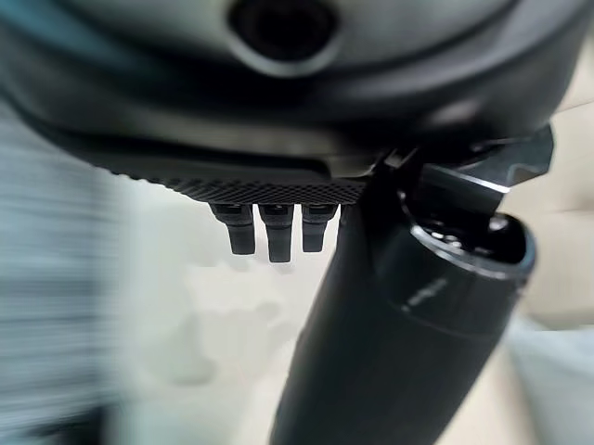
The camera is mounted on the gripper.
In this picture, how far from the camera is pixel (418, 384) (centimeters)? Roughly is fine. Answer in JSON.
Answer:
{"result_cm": 7}
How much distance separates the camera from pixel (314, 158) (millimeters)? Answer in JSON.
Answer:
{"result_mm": 62}
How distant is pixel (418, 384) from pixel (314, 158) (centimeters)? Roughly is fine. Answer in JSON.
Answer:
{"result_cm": 6}
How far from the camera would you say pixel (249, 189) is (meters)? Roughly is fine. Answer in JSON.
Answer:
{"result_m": 0.08}
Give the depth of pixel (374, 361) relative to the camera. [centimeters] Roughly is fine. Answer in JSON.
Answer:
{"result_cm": 7}
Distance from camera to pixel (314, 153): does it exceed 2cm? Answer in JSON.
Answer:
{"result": true}
